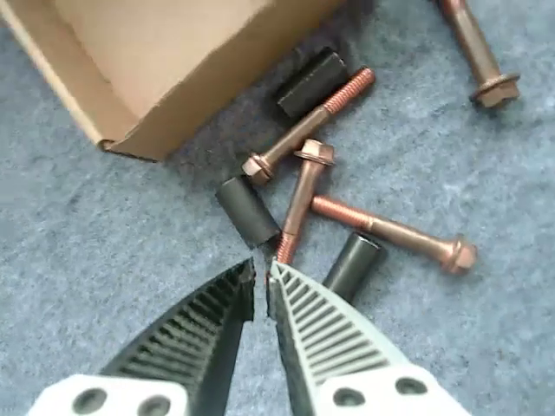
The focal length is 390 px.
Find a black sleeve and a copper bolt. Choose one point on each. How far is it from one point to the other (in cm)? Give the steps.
Black sleeve: at (247, 211), depth ≈ 18.5 cm
Copper bolt: at (299, 195), depth ≈ 18.5 cm
Offset in the image plane ≈ 2.6 cm
Depth offset = 18.5 - 18.5 = 0.0 cm
Straight-line distance = √(offset in the image plane² + depth offset²) = √(2.6² + 0.0²) = 2.6 cm
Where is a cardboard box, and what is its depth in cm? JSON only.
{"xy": [174, 61], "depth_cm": 20.8}
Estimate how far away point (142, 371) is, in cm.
8.2
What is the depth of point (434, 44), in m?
0.182
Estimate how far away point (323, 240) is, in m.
0.192
